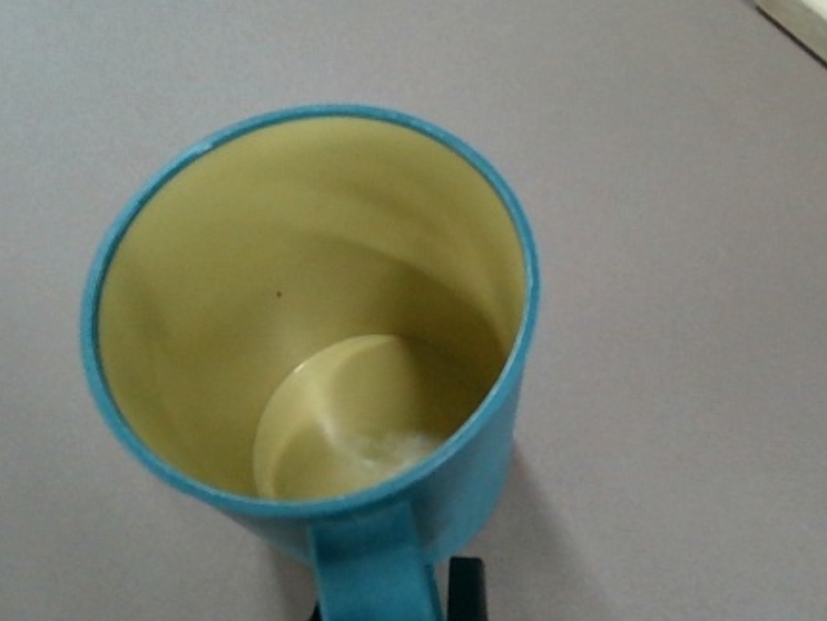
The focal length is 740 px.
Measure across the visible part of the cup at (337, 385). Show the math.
Physical size ≈ 7.1 cm
Edge pixels: (209, 503), (523, 216)
Size in the image = √((523 − 209)² + (503 − 216)²) = 425 px
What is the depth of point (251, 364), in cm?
20.0
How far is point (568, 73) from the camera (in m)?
0.280
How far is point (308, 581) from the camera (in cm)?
20.5
